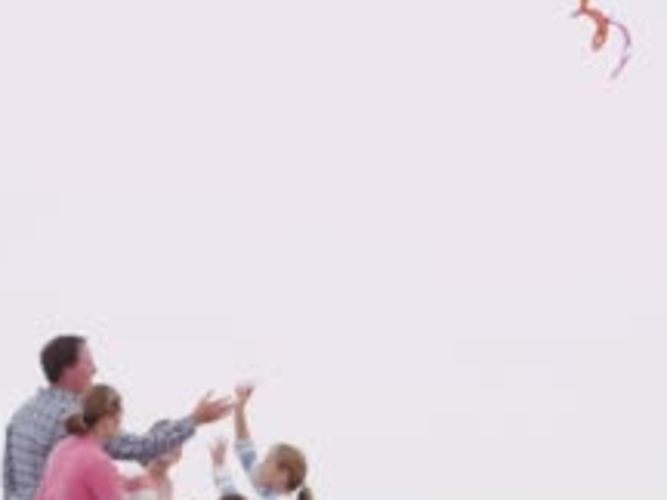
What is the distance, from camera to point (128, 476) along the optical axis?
2004 centimetres

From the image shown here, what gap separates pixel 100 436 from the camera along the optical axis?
1809 cm

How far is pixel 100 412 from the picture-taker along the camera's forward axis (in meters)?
18.1

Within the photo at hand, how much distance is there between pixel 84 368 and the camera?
18745 mm

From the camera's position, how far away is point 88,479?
17.9 metres

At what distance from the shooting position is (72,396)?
18.8 metres

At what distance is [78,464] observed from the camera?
17.9m

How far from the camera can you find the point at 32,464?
18709 millimetres

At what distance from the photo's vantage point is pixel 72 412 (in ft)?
61.3
